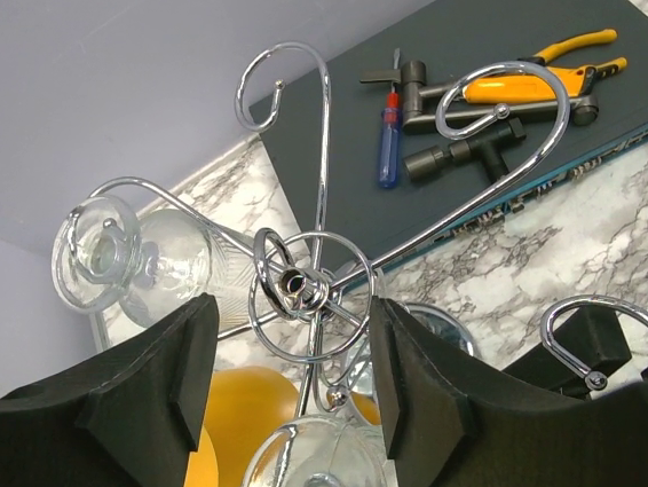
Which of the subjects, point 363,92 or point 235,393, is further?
point 363,92

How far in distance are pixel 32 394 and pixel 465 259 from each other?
18.70 inches

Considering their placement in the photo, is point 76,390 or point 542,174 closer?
point 76,390

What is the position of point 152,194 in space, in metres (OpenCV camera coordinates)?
(-0.255, -0.073, 0.663)

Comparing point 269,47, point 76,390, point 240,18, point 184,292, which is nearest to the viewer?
point 76,390

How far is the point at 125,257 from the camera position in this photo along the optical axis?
7.90 inches

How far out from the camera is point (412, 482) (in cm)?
9.0

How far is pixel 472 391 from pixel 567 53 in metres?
0.55

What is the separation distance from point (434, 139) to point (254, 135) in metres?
0.27

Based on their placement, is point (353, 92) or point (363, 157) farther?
point (353, 92)

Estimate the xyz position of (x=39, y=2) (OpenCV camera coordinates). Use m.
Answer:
(-0.268, -0.227, 0.415)

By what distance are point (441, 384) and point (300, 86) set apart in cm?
58.0

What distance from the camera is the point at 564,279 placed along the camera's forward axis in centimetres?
46.2

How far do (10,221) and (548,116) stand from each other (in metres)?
0.68

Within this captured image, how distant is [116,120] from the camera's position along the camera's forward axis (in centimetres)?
54.9

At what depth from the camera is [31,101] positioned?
0.48 m

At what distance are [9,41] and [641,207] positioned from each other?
654 millimetres

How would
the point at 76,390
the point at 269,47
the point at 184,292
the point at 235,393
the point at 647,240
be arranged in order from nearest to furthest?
1. the point at 76,390
2. the point at 184,292
3. the point at 235,393
4. the point at 647,240
5. the point at 269,47

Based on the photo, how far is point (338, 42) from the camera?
0.60 m

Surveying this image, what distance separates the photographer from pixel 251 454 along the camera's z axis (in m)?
0.23

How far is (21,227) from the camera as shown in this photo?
1.984 feet

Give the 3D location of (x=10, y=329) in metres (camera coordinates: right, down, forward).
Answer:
(-0.383, 0.105, 0.531)

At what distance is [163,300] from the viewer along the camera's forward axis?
8.59 inches
